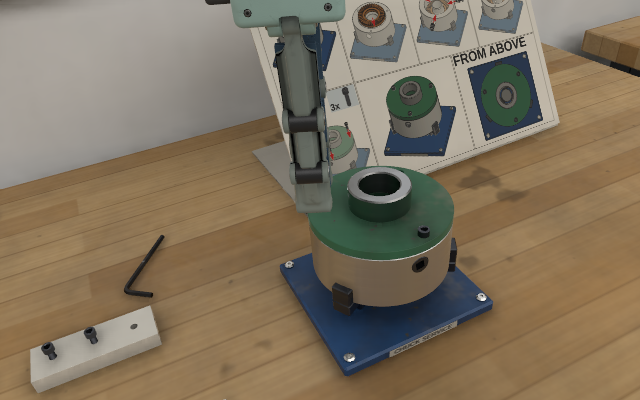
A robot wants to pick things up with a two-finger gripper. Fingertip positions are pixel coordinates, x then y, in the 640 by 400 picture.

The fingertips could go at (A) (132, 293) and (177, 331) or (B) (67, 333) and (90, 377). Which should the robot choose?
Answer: B

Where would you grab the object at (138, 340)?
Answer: [[69, 328], [107, 376]]

